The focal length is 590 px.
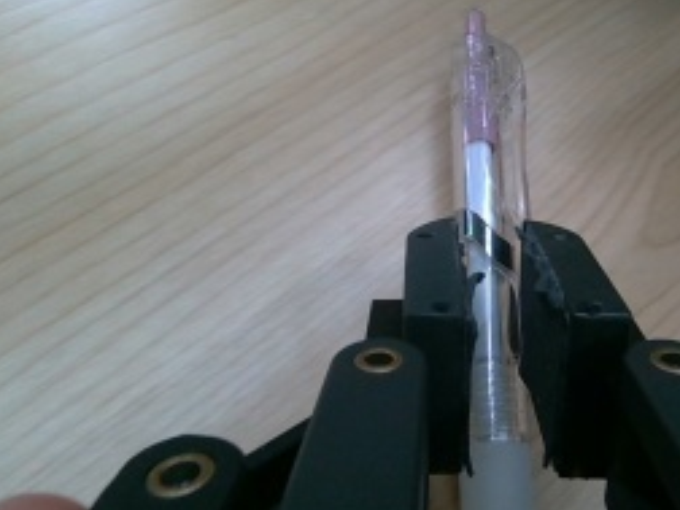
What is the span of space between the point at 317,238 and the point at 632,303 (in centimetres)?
6.8

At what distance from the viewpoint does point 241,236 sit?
121mm

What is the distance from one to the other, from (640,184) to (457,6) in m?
0.067

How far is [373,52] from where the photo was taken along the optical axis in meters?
0.144

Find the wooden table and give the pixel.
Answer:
(106, 141)

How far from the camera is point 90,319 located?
11.3 cm

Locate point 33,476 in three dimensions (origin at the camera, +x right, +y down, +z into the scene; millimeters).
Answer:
(-48, 36, 102)

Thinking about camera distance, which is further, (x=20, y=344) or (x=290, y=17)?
(x=290, y=17)

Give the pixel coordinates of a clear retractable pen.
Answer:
(487,165)

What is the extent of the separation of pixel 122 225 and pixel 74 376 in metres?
0.030

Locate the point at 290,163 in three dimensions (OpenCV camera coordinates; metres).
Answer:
(-0.010, -0.020, 0.129)

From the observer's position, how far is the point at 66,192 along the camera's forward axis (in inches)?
4.88

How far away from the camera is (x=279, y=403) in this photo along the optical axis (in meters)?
0.107

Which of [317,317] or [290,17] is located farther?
[290,17]

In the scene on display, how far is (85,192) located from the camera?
4.88 inches

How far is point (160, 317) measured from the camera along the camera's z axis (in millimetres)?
113

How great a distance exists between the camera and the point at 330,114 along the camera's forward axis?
0.135m

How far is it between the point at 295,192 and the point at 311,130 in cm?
1.7

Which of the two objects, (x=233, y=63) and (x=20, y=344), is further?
(x=233, y=63)
